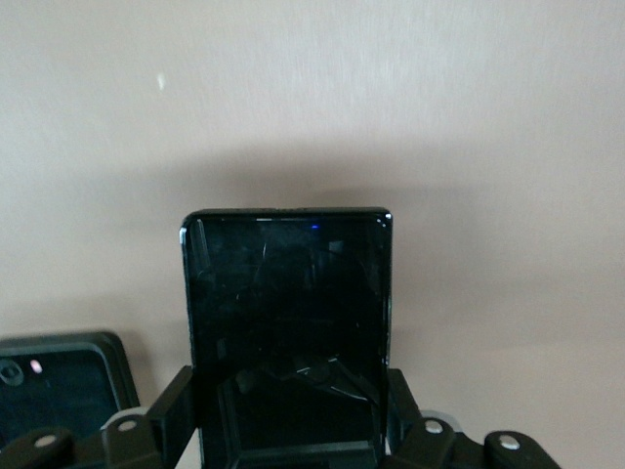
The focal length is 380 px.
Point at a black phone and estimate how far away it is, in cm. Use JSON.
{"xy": [289, 285], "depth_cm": 12.4}
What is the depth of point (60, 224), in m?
0.182
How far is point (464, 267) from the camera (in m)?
0.184
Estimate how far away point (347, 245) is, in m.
0.121
